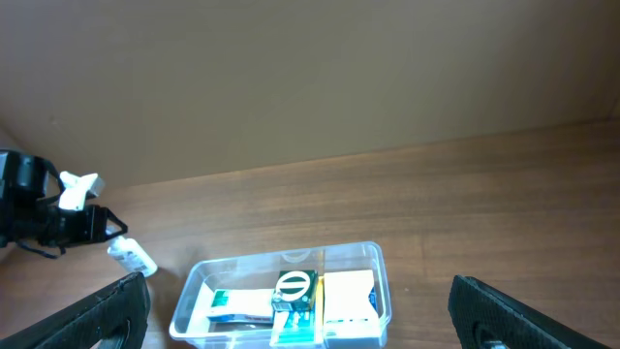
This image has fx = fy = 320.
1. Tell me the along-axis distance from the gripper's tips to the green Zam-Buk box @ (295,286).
I'd say 30.4 centimetres.
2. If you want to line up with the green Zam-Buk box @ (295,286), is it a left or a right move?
Should be left.
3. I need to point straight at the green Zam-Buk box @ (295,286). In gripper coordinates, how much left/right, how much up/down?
Shift 2.0 centimetres to the left and 29.7 centimetres down.
